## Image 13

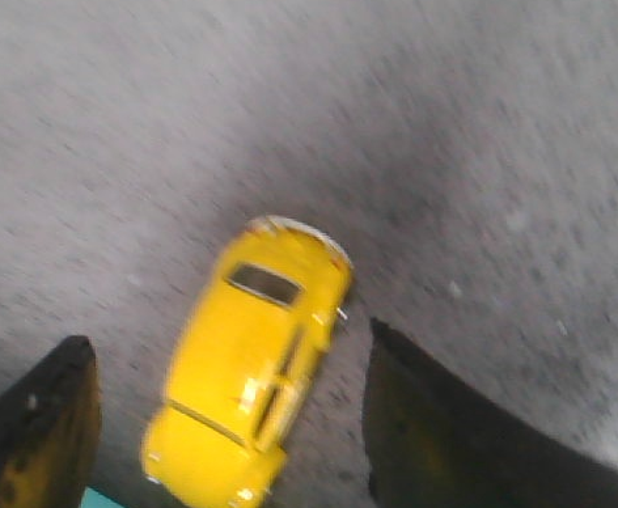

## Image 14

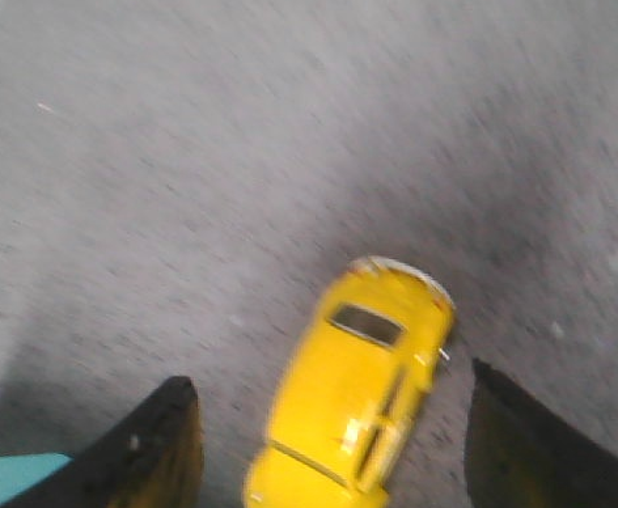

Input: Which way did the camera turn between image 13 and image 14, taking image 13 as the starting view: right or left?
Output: Left.
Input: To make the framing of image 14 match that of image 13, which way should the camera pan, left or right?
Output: Right.
